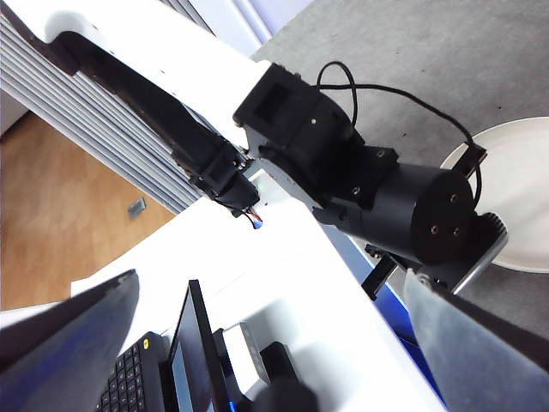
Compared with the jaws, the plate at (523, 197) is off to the right.
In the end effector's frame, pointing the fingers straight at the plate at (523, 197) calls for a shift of 26.8 cm right and 7.6 cm down.
